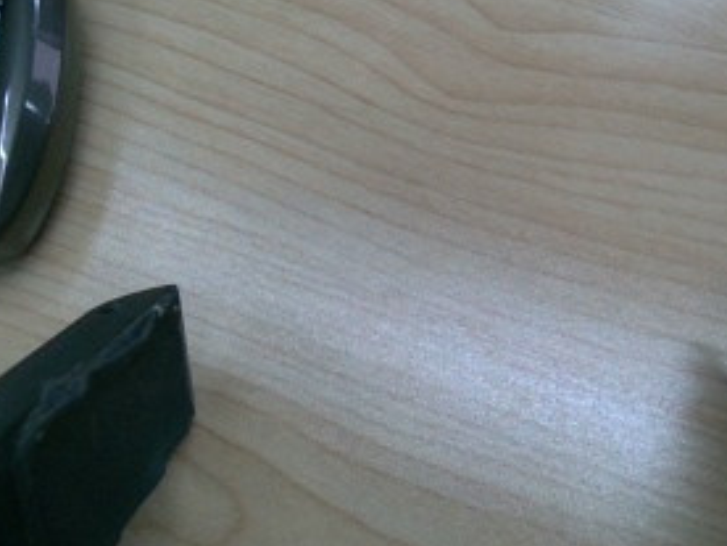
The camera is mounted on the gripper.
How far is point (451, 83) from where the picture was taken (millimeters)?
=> 129 mm
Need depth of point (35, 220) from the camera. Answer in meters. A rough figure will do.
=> 0.11 m
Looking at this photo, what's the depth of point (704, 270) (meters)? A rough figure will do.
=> 0.10 m
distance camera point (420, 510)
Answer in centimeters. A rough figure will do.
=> 9 cm
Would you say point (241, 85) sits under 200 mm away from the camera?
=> yes
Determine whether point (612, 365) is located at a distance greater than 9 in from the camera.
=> no
